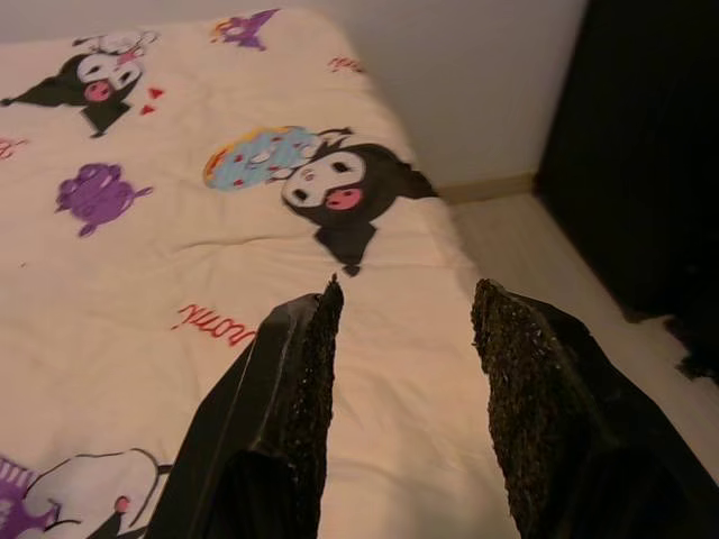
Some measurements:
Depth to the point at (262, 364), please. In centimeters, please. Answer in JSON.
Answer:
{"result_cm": 7.3}
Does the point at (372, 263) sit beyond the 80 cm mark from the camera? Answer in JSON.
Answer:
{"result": false}
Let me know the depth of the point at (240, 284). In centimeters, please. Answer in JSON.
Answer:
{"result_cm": 43.1}
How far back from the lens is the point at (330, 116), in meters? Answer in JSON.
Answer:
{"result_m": 0.602}
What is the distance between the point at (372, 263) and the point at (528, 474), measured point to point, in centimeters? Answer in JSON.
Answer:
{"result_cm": 35.8}
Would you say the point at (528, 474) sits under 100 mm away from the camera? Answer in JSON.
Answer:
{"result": true}
